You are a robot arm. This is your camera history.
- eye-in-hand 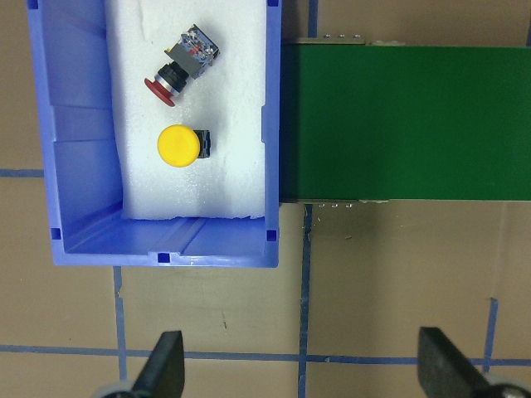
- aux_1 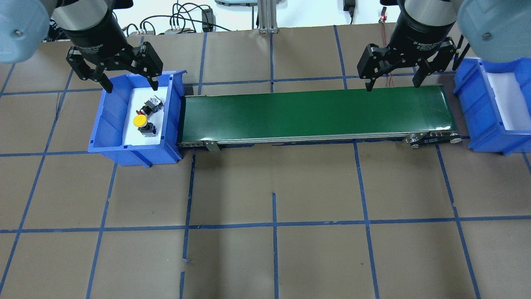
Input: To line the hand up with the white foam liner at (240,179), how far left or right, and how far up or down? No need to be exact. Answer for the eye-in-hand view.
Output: Left: 0.04 m, up: 0.05 m.
